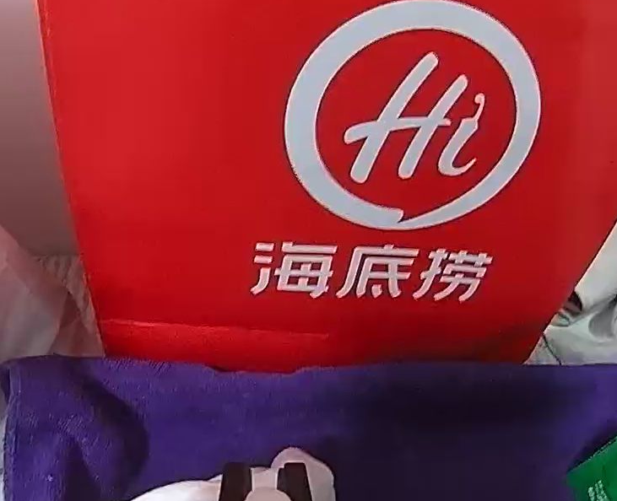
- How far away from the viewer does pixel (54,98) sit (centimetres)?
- Approximately 13.9 centimetres
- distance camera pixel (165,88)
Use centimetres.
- Approximately 14.1 centimetres
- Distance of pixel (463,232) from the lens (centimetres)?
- Approximately 19.2 centimetres
